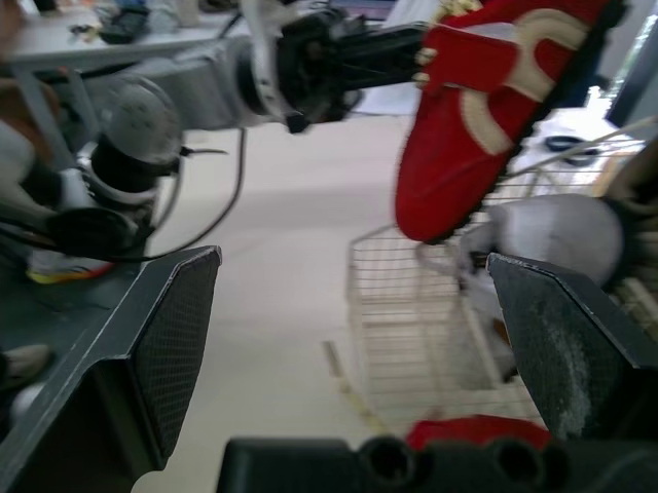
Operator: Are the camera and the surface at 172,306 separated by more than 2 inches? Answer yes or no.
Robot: yes
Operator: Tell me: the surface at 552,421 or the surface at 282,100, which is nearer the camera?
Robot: surface at 552,421
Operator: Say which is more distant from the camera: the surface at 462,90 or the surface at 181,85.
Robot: surface at 181,85
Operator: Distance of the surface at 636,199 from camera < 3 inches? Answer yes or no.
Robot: no
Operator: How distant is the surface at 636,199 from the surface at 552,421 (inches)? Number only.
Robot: 7.0
